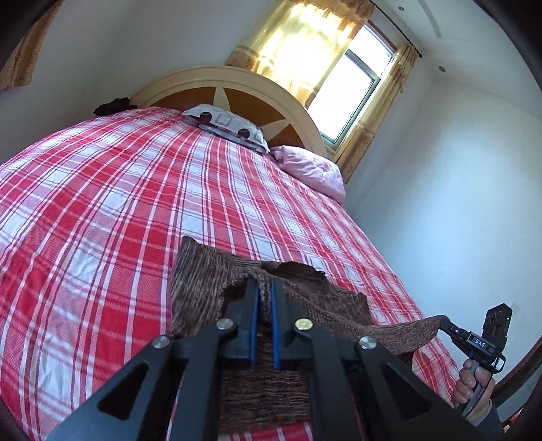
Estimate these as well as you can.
What depth does the camera see the brown knit garment @ (200,271) at?
(A) 49 inches
(B) 11 inches
(C) 24 inches
(D) 6 inches
=> B
Find the distance between the rounded cream headboard @ (236,78) and the camera.
(A) 50 inches
(B) 31 inches
=> A
Depth of the soft pink pillow @ (310,169) minus depth of the bed @ (102,203)?
(A) 23 inches
(B) 13 inches
(C) 7 inches
(D) 42 inches
=> D
